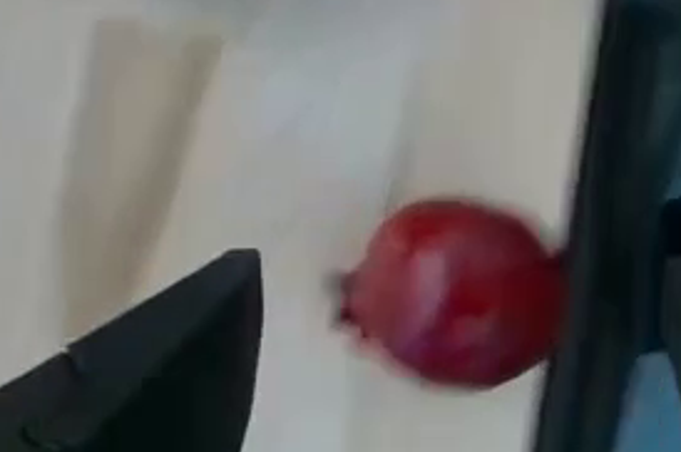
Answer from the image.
Prompt: Suppose the black frame rail seen at column 610, row 199 gets towed away from the red ball seen at column 453, row 294. Which side of the black frame rail seen at column 610, row 199 is at the front, right or left?
Response: right

Prompt: After mirroring the image top-to-bottom, which would appear higher, the black frame rail seen at column 610, row 199 or the red ball seen at column 453, row 294?
Response: the red ball

Prompt: If the black frame rail seen at column 610, row 199 is struck on the side facing toward the red ball seen at column 453, row 294, which way does it get knocked from the camera's view, right or left?
Response: right

